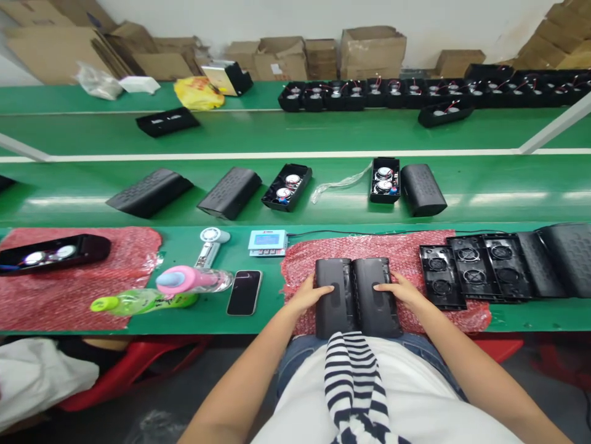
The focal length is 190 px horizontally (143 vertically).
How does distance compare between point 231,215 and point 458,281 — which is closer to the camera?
point 458,281

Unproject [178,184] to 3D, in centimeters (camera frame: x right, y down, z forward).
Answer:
(-40.7, -18.0, 82.8)

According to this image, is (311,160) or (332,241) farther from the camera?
(311,160)

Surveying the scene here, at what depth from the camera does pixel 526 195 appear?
55.6cm

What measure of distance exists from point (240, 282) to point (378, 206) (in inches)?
22.49

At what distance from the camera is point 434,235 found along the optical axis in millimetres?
531

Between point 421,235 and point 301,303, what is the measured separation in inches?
17.09

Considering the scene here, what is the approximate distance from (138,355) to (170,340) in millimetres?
106

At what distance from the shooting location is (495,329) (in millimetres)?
392

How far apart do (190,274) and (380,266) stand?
1.414ft

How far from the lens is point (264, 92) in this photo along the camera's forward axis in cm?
114.7

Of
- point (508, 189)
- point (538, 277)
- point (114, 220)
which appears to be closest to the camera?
point (538, 277)

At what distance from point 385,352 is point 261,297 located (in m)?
0.383

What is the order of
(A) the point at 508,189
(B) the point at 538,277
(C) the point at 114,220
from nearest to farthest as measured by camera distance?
1. (B) the point at 538,277
2. (A) the point at 508,189
3. (C) the point at 114,220

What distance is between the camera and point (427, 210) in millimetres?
527

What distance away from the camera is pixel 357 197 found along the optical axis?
27.77 inches

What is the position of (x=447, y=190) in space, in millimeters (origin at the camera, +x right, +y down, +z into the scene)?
(584, -165, 642)

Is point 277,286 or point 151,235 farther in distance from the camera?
point 151,235

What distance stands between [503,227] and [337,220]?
1.840 ft

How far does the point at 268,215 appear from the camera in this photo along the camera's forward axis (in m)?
0.730

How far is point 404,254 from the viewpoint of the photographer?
1.738 feet

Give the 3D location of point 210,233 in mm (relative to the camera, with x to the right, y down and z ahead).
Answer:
(-243, 45, 655)

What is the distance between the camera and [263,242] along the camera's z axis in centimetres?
61.0
